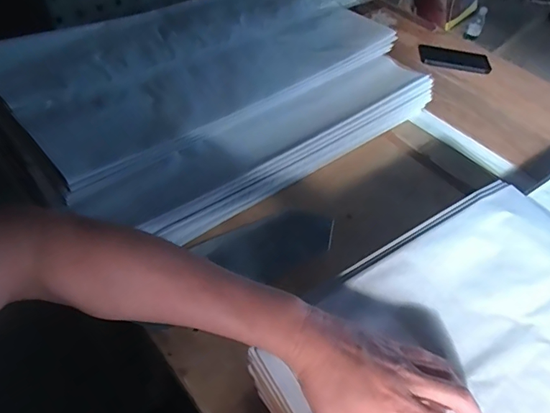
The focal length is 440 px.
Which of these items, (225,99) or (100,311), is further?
(225,99)

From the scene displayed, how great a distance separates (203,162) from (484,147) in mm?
559

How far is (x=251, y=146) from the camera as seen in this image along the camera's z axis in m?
0.71

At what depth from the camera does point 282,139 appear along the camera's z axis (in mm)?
731

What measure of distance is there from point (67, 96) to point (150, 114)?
0.12m

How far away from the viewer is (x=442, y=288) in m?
0.46

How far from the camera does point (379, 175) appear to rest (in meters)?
0.77

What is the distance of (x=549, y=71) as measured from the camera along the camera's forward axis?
2.14 meters

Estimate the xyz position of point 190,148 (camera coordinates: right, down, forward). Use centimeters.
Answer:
(-12.7, -8.6, 64.3)

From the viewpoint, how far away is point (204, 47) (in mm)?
749

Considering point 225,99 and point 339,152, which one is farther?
point 339,152

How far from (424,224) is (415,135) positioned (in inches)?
15.67

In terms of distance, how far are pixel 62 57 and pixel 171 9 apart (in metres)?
0.26

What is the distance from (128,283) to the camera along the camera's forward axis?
1.118ft

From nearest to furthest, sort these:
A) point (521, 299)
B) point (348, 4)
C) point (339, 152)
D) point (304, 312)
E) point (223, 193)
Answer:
1. point (304, 312)
2. point (521, 299)
3. point (223, 193)
4. point (339, 152)
5. point (348, 4)

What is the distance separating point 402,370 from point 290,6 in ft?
2.54

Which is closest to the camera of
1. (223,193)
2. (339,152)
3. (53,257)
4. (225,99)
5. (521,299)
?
(53,257)

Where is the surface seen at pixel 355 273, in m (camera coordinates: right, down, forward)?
(0.083, 0.069, 0.462)

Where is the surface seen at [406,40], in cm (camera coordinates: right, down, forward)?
(32.3, -41.0, 109.8)

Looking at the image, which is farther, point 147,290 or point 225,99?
point 225,99

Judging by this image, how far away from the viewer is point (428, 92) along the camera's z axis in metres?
0.86

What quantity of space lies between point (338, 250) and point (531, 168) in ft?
1.68

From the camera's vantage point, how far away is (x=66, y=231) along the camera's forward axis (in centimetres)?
32.9
